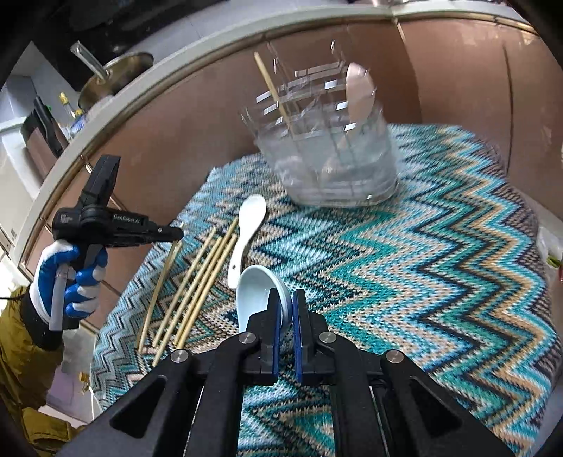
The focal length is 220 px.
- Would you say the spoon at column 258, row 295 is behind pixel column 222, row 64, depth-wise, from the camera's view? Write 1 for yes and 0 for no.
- 0
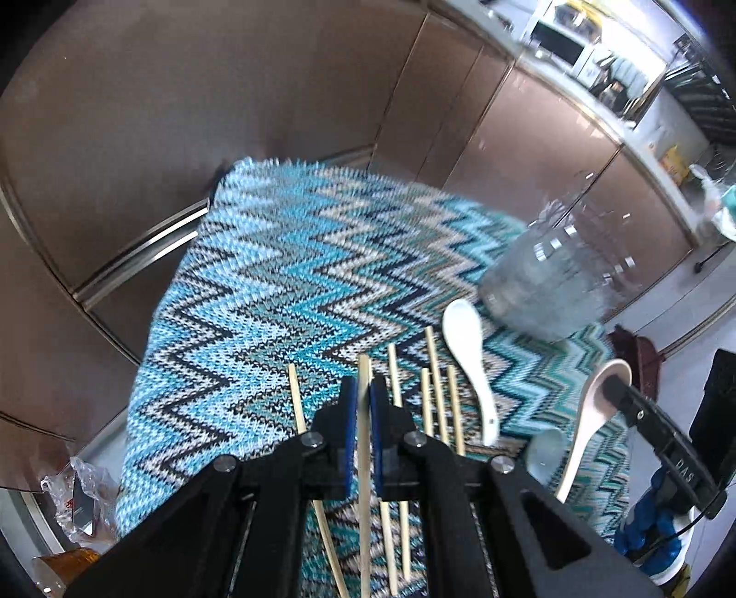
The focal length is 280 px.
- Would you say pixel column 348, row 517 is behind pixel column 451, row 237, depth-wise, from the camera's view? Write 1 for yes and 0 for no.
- 0
